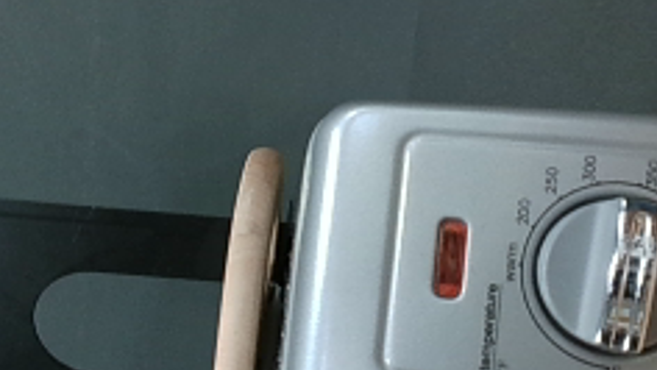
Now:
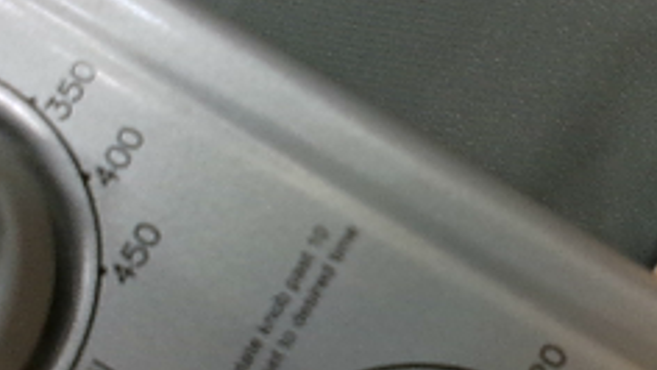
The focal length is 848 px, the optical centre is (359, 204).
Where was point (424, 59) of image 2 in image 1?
[553, 68]
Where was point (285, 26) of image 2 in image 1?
[446, 89]
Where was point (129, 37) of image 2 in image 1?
out of view
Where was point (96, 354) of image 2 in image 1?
out of view
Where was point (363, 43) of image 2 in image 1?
[505, 76]
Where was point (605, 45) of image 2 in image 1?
out of view
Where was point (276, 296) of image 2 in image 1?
out of view
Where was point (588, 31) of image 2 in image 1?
out of view
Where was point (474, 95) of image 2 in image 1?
[600, 76]
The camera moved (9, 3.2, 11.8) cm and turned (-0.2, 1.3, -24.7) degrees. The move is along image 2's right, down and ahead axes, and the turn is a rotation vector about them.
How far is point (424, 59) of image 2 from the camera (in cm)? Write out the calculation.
Same point in image 1: (553, 68)
Lens distortion: small
Corrected for the turn = (553, 68) rotated by (0.2, -1.3, 24.7) degrees = (573, 155)
Parallax in x = 573 - 424 = 149 px
Pixels from centre = 573 - 359 = 214 px
Depth = (focal length × move right - pixels from centre × move ahead) / parallax = (848 × 9 - 214 × 11.8) / 149 = (7632 - 2525.2) / 149 = 5106.8 / 149 = 34.3 cm
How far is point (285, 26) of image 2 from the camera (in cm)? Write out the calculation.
Same point in image 1: (446, 89)
Lens distortion: small
Corrected for the turn = (446, 89) rotated by (0.2, -1.3, 24.7) degrees = (468, 129)
Parallax in x = 468 - 285 = 183 px
Pixels from centre = 468 - 359 = 109 px
Depth = (focal length × move right - pixels from centre × move ahead) / parallax = (848 × 9 - 109 × 11.8) / 183 = (7632 - 1286.2) / 183 = 6345.8 / 183 = 34.7 cm
